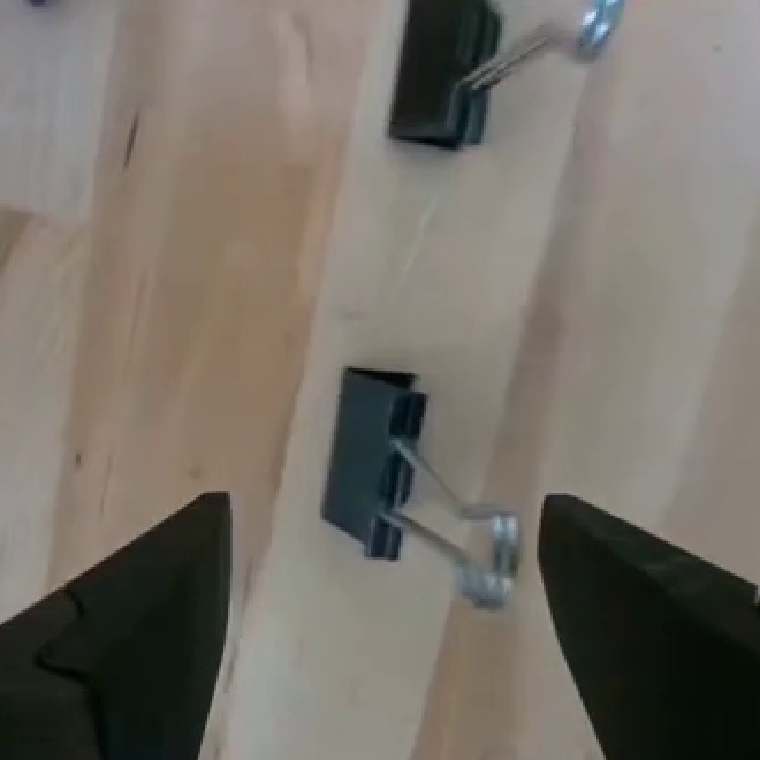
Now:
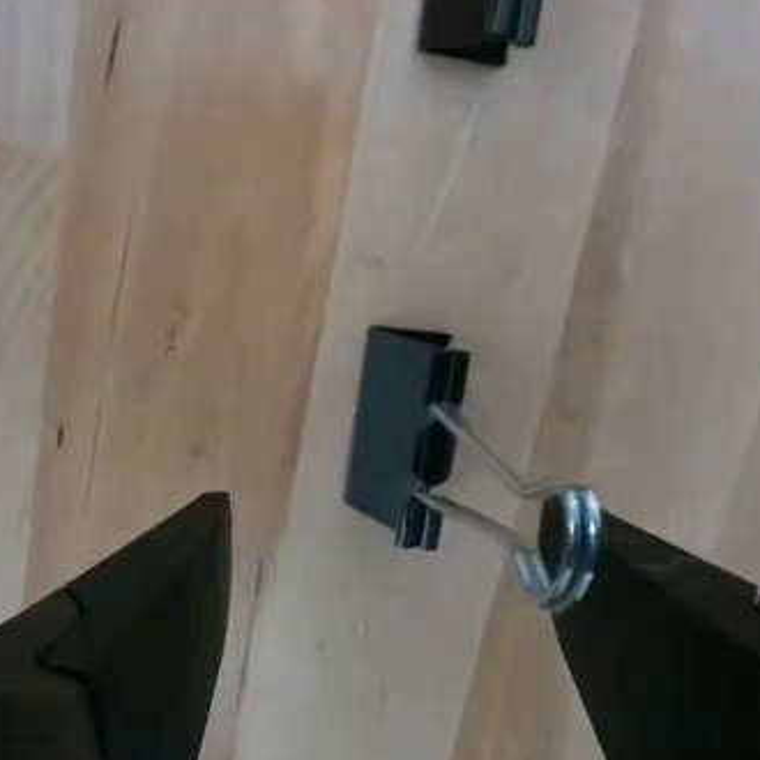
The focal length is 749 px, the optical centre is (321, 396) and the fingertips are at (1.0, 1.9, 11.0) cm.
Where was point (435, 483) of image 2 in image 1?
[397, 504]
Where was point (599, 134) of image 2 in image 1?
[544, 209]
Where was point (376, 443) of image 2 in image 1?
[349, 468]
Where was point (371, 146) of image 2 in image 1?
[348, 217]
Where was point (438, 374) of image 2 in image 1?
[400, 412]
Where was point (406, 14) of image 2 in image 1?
[379, 108]
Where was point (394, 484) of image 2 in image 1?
[363, 504]
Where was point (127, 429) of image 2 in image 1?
[137, 452]
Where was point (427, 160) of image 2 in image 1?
[396, 229]
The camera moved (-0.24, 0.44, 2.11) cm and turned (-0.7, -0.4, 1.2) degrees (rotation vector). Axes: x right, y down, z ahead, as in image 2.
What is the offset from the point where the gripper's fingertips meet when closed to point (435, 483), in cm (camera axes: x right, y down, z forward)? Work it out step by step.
In image 1: (397, 504)
Lens distortion: small
Without the rotation = (397, 504) rotated by (0.7, 0.4, -1.2) degrees = (404, 493)
Disparity in x = 404 - 435 = -31 px
Pixels from centre = 404 - 321 = 83 px
Depth = (focal length × move right - pixels from centre × move ahead) / disparity = (749 × (-0.24) - 83 × 2.11) / (-31) = (-179.76 - 175.13) / (-31) = -354.89 / (-31) = 11.4 cm
Right of the camera = (x - centre x) × depth / focal length = (435 - 321) × 11.4 / 749 = 1.7 cm
Down from the camera = (y - centre y) × depth / focal length = (483 - 396) × 11.4 / 749 = 1.3 cm
From the fingertips = (right, down, depth) - fingertips = (1.7, 1.3, 11.4) - (1.0, 1.9, 11.0) = (0.7, -0.6, 0.4) cm
Between the fingers? maybe
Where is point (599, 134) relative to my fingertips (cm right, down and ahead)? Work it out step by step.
In image 1: (544, 209)
Lens distortion: small
Without the rotation = (544, 209) rotated by (0.7, 0.4, -1.2) degrees = (546, 194)
Disparity in y = 194 - 134 = 60 px
Pixels from centre = 194 - 396 = -202 px
Depth = (focal length × move down - pixels from centre × move ahead) / disparity = (749 × 0.44 - (-202) × 2.11) / 60 = (329.56 - (-426.22)) / 60 = 755.78 / 60 = 12.6 cm
Right of the camera = (x - centre x) × depth / focal length = (599 - 321) × 12.6 / 749 = 4.7 cm
Down from the camera = (y - centre y) × depth / focal length = (134 - 396) × 12.6 / 749 = -4.4 cm
From the fingertips = (right, down, depth) - fingertips = (4.7, -4.4, 12.6) - (1.0, 1.9, 11.0) = (3.7, -6.3, 1.6) cm
Between the fingers? no
